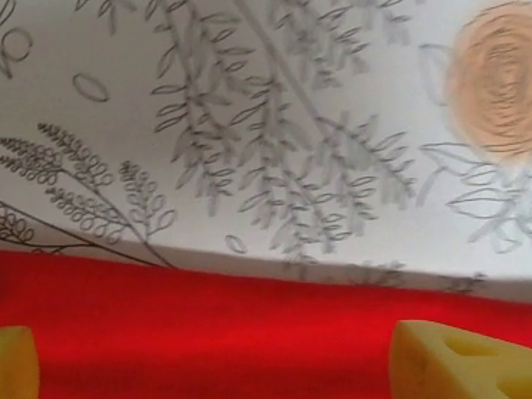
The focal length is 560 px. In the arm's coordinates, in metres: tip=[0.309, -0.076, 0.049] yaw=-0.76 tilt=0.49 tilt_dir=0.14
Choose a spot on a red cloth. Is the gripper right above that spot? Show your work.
Red cloth: at (187, 379)
Where the gripper would land: (169, 293)
Error right in the picture ≈ 0.004 m
Error up in the picture ≈ -0.021 m
Picture right, in the arm's axes = (cos(yaw), sin(yaw)) = (cos(-0.76), sin(-0.76)) = (0.725, -0.689)
Picture up, in the arm's axes = (-sin(yaw), cos(yaw)) = (0.689, 0.725)
Move = error right × picture right + error up × picture up = 0.004 × (0.725, -0.689) + (-0.021) × (0.689, 0.725) = (-0.012, -0.018) m
Target = tip + move = (0.309, -0.076) + (-0.012, -0.018) = (0.297, -0.094) m
Length of the move = √((-0.012)² + (-0.018)²) = 0.022 m
Lined up (within 0.02 m)? 0.022 ≥ 0.02, so no
